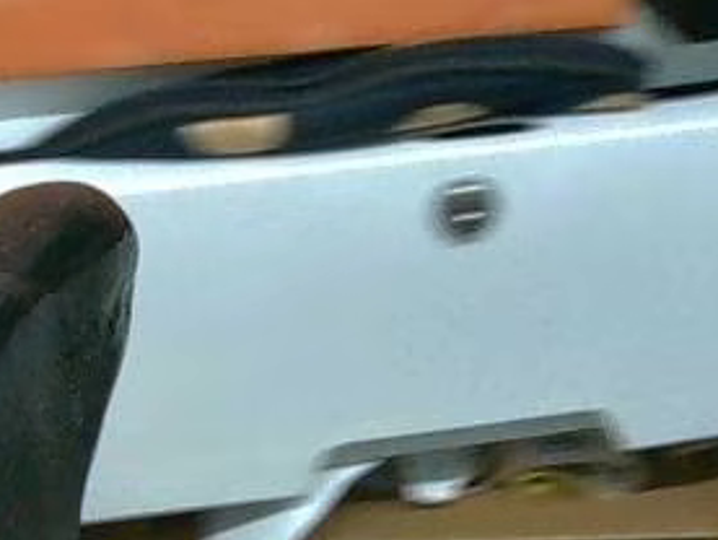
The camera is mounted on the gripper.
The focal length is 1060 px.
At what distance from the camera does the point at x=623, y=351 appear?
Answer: 40.5 cm
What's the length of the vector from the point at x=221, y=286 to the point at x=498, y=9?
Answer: 13.4 cm
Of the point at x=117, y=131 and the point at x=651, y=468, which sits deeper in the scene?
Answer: the point at x=651, y=468
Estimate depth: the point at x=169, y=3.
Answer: 33.3 cm
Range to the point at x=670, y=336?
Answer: 40.3 cm
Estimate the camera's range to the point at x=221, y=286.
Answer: 37.3 cm
